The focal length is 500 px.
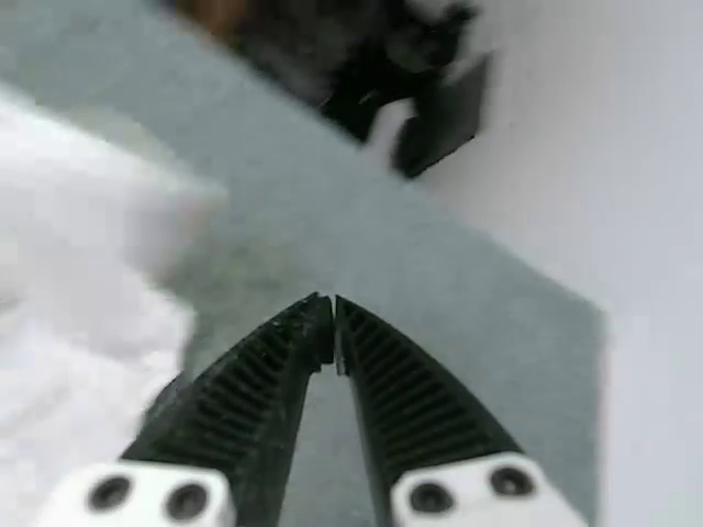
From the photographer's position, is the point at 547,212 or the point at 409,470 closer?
the point at 409,470

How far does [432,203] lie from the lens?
0.504m

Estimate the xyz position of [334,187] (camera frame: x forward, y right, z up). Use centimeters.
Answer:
(44.7, -1.0, 6.2)

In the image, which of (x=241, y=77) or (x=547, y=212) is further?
(x=547, y=212)

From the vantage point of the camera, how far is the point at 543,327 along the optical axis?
527 mm

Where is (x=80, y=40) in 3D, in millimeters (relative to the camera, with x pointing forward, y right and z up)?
(372, -197, 161)

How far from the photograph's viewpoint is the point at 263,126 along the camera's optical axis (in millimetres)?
429

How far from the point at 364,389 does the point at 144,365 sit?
26.4 centimetres

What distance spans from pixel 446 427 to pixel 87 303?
295mm

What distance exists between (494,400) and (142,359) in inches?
12.26

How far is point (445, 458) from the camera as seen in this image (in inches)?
3.25

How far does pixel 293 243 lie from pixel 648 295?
0.426 m

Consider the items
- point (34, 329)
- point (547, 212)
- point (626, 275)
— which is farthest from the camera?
point (547, 212)

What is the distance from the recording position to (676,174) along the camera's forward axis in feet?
1.969

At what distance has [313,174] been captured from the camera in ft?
1.443

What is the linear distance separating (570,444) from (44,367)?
46.3cm

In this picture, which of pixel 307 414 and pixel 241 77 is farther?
pixel 241 77

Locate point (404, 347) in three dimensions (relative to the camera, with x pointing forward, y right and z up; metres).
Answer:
(0.113, 0.013, -0.021)

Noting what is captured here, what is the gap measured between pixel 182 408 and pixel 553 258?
0.690 m

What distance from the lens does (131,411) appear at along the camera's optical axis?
314mm

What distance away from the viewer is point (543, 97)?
0.864 m

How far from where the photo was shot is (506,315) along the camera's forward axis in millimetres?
506

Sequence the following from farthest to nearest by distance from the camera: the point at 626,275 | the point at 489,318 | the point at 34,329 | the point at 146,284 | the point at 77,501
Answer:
the point at 626,275, the point at 489,318, the point at 146,284, the point at 34,329, the point at 77,501
